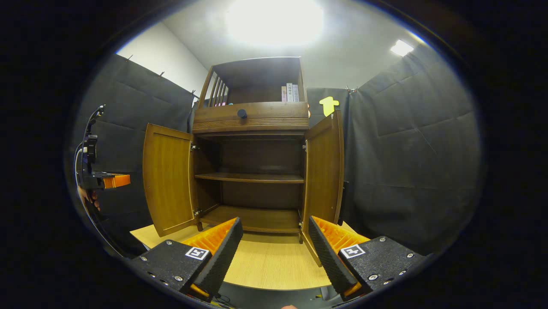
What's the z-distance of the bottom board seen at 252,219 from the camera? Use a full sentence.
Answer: The distance between the lens and the bottom board seen at 252,219 is 68.2 centimeters.
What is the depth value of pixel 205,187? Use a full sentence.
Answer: The camera is separated from pixel 205,187 by 69.6 centimeters.
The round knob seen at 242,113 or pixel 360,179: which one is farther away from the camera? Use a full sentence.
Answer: Of the round knob seen at 242,113 and pixel 360,179, the camera is farther from pixel 360,179.
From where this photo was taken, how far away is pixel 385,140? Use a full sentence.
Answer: The distance between the lens and pixel 385,140 is 72.5 centimeters.
